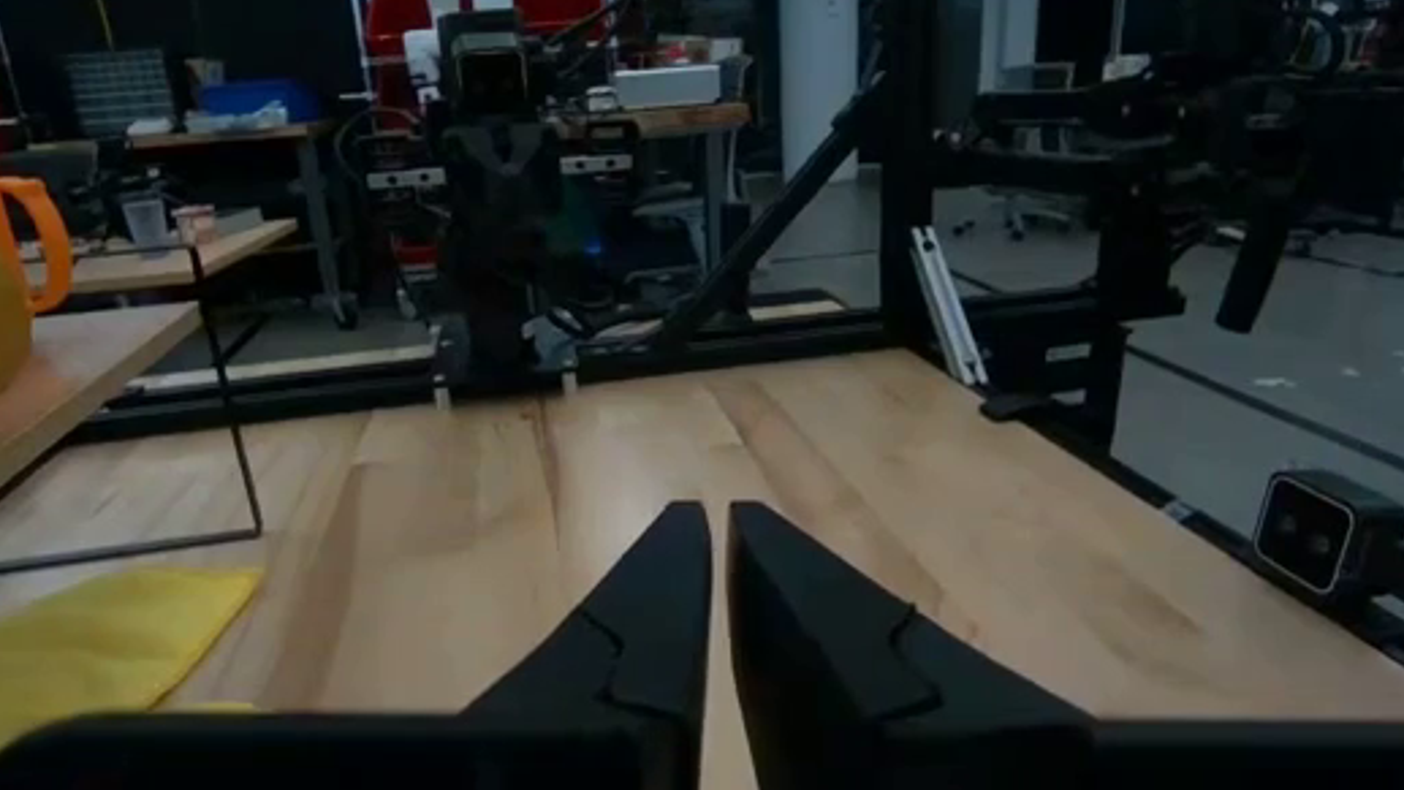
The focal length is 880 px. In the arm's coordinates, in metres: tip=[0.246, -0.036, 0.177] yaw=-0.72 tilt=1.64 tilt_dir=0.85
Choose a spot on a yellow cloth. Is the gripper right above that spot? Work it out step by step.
Yellow cloth: pixel (109, 642)
Where the gripper would land: below the image
Error right in the image ≈ -0.289 m
Error up in the image ≈ 0.276 m
Image right, in the arm's axes = (cos(yaw), sin(yaw)) = (cos(-0.72), sin(-0.72)) = (0.752, -0.659)
Image up, in the arm's axes = (-sin(yaw), cos(yaw)) = (0.659, 0.752)
Move = error right × image right + error up × image up = -0.289 × (0.752, -0.659) + 0.276 × (0.659, 0.752) = (-0.035, 0.398) m
Target = tip + move = (0.246, -0.036) + (-0.035, 0.398) = (0.211, 0.362) m
Distance to move = √((-0.035)² + 0.398²) = 0.400 m
Lined up (within 0.02 m)? 0.400 ≥ 0.02, so no
